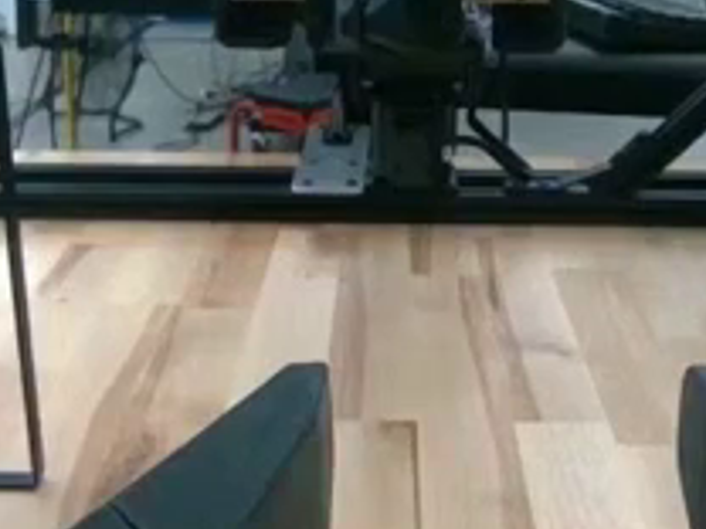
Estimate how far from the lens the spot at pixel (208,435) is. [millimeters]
89
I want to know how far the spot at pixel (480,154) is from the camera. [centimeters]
78.6
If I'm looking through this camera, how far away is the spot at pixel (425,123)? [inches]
28.9
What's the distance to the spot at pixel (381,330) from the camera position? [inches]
23.0
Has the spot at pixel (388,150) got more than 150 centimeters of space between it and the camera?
No.
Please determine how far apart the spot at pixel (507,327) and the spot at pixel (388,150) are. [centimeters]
20.3
